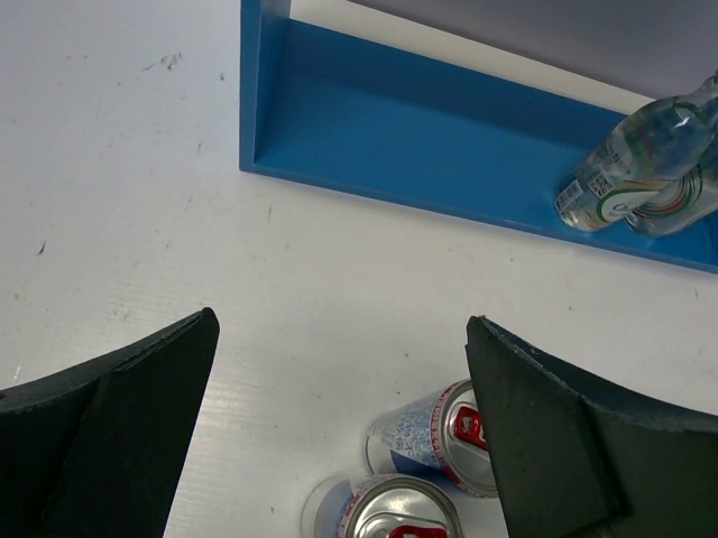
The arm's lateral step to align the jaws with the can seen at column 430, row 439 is 3.9 cm to the right.
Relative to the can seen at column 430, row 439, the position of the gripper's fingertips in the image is higher.
